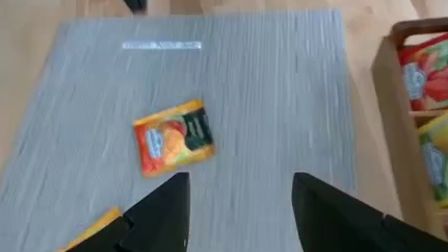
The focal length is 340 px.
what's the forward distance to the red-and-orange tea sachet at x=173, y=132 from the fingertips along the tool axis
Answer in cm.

22.4 cm

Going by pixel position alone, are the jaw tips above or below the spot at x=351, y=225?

above

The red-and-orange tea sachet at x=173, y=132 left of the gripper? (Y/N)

Y

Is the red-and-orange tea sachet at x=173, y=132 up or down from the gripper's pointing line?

down

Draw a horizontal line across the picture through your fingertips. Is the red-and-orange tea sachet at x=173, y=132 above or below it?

above

